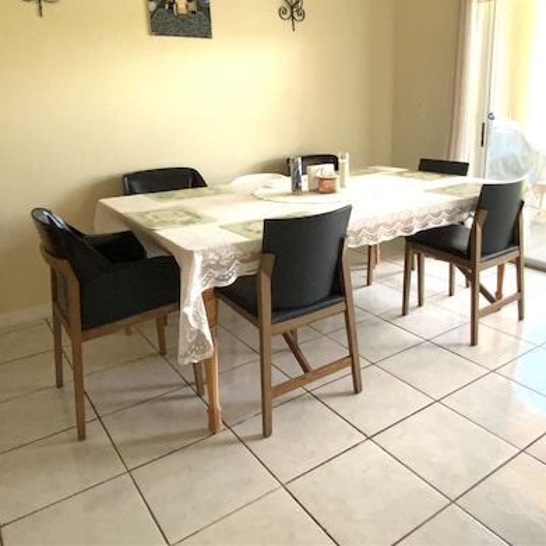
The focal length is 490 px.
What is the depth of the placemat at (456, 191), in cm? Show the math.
Opposite edges: (427, 190), (480, 190)
True size ≈ 28.3 cm
Size in pixels = 480 - 427 = 53 px
Depth = focal length * true size / size in pixels = 490 * 28.3 / 53 = 261.6 cm
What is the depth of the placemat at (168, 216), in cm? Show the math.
Opposite edges: (133, 214), (213, 220)
True size ≈ 34.1 cm
Size in pixels = sqrt((213 - 133)^2 + (220 - 214)^2) = 80 px
Depth = focal length * true size / size in pixels = 490 * 34.1 / 80 = 208.9 cm
